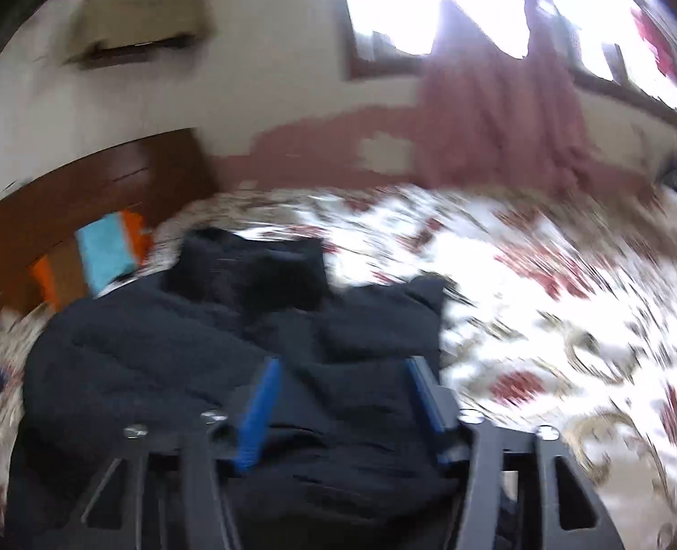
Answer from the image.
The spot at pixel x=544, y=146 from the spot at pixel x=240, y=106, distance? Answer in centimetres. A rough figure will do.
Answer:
126cm
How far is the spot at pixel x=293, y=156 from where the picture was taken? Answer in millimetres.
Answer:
1136mm
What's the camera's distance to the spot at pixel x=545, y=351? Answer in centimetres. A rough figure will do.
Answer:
16cm
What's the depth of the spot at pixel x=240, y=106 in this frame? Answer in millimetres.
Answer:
1103mm
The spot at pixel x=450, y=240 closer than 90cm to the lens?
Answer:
yes
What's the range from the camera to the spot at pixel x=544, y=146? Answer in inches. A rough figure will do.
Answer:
25in
